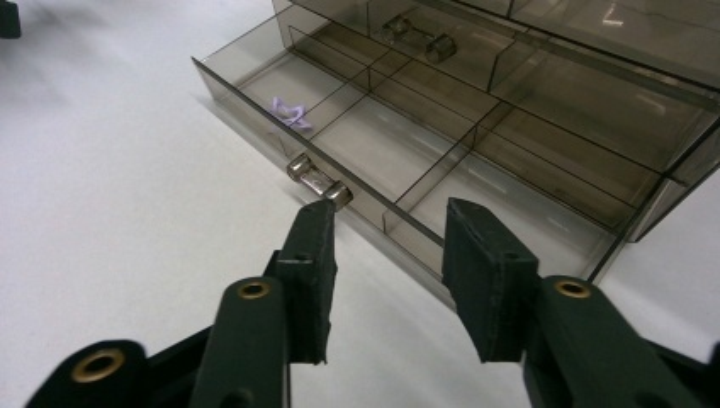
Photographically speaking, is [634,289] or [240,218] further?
[240,218]

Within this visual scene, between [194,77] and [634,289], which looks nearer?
[634,289]

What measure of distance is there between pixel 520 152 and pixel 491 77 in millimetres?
37

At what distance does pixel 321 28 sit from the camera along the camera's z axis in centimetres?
21.5

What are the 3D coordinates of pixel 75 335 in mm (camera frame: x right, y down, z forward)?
(-118, 55, 152)

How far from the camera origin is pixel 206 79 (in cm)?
21.3

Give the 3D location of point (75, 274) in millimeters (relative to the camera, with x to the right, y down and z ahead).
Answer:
(-131, 33, 169)

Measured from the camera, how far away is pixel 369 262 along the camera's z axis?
0.160 metres

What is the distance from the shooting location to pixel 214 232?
0.577ft

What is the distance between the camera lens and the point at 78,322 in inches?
6.11

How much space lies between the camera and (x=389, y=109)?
21.5 centimetres

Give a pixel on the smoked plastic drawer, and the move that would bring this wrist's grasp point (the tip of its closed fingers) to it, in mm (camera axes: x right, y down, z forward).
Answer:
(399, 160), offset (12, -29, 80)

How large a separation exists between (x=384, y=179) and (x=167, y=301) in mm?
113

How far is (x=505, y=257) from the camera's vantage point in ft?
0.224

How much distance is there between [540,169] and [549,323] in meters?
0.121

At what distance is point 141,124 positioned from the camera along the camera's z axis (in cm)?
22.7

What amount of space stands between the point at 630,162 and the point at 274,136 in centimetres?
15.5

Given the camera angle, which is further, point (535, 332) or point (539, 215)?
point (539, 215)
